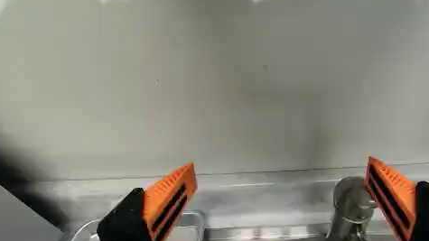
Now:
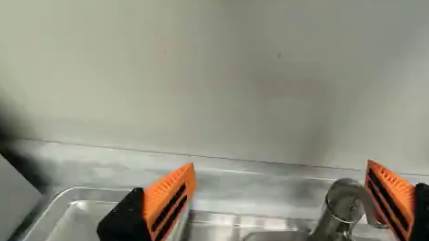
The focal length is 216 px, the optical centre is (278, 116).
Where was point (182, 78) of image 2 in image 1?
[177, 102]
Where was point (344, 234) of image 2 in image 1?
[358, 235]
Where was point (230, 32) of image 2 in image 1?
[215, 52]
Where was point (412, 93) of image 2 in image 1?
[405, 83]
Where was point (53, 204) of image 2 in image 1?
[75, 239]
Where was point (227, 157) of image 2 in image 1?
[233, 172]
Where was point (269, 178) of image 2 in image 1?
[278, 187]
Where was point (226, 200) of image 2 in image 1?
[239, 215]
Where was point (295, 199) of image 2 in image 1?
[308, 203]
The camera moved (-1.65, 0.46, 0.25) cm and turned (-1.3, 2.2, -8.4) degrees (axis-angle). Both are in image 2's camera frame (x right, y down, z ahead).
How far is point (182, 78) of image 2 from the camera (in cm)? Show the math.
Match in image 1: (177, 102)
Lens distortion: small
Without the rotation = (177, 102) rotated by (1.3, -2.2, 8.4) degrees = (170, 81)
Parallax in x = 170 - 182 = -12 px
Pixels from centre = 170 - 278 = -108 px
Depth = (focal length × move right - pixels from centre × move ahead) / parallax = (216 × (-1.65) - (-108) × 0.25) / (-12) = (-356.4 - (-27)) / (-12) = -329.4 / (-12) = 27.4 cm
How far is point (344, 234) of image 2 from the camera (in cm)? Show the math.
Match in image 1: (358, 235)
Lens distortion: small
Without the rotation = (358, 235) rotated by (1.3, -2.2, 8.4) degrees = (330, 237)
Parallax in x = 330 - 344 = -14 px
Pixels from centre = 330 - 278 = 52 px
Depth = (focal length × move right - pixels from centre × move ahead) / parallax = (216 × (-1.65) - 52 × 0.25) / (-14) = (-356.4 - 13) / (-14) = -369.4 / (-14) = 26.4 cm
